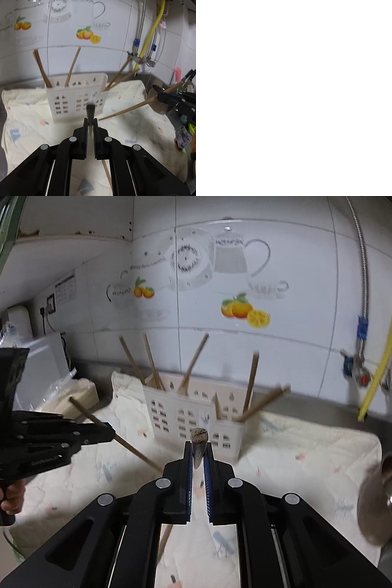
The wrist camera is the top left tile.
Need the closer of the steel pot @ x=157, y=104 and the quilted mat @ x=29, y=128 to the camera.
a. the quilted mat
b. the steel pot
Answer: a
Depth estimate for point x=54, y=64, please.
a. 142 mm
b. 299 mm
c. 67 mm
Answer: b
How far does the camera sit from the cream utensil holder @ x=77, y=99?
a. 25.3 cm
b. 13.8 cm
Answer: a
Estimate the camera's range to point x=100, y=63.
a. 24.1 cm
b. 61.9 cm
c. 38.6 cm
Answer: c
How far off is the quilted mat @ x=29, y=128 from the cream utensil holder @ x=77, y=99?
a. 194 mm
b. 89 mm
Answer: a
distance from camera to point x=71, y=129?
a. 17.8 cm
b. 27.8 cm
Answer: b
